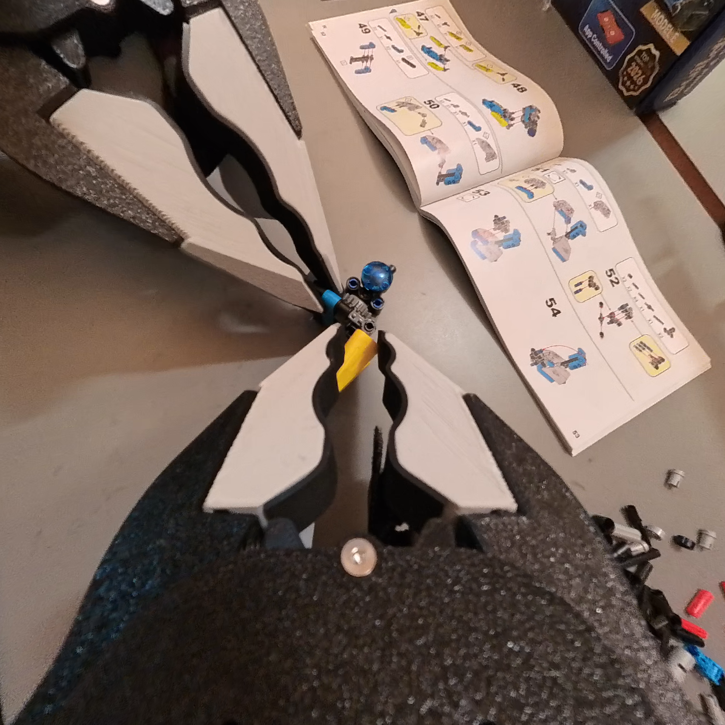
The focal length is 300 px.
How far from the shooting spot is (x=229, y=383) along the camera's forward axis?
16.9cm

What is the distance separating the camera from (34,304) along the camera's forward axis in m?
0.167

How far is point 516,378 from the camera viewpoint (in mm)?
189

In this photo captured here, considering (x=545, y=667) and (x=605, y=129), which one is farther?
(x=605, y=129)

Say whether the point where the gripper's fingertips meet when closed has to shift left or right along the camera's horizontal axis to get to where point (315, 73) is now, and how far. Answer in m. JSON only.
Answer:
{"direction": "left", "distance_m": 0.035}

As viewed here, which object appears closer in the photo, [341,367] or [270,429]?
[270,429]

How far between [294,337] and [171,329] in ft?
0.225

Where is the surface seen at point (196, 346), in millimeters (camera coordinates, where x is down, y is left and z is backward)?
(-9, 94, -172)

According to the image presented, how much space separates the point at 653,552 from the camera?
166mm

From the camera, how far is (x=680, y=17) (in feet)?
0.699

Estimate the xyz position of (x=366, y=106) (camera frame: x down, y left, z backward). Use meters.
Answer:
(-0.182, -0.003, -0.216)

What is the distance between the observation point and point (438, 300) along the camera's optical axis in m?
0.197

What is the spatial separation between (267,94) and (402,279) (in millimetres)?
115

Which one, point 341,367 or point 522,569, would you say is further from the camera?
point 341,367

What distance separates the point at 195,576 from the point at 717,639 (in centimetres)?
27.0

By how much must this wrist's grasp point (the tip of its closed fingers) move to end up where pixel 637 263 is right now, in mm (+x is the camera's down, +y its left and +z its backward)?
(-54, -195, -62)

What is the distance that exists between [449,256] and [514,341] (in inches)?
2.77

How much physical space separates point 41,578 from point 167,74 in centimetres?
21.6

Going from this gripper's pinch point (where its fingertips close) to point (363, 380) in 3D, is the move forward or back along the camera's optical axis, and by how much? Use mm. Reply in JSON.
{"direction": "forward", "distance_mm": 25}

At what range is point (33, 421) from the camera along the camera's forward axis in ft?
0.502

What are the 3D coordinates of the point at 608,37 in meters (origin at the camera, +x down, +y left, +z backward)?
(-0.271, -0.206, -0.254)

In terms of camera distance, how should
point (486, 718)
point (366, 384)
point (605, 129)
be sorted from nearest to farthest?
point (486, 718) → point (366, 384) → point (605, 129)

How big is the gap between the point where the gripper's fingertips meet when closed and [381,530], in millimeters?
103

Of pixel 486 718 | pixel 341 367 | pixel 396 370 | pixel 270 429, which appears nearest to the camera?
pixel 486 718

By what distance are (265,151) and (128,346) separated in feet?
0.419

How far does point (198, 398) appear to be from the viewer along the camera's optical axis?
0.165m

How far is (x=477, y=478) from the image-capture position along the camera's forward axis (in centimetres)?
6.9
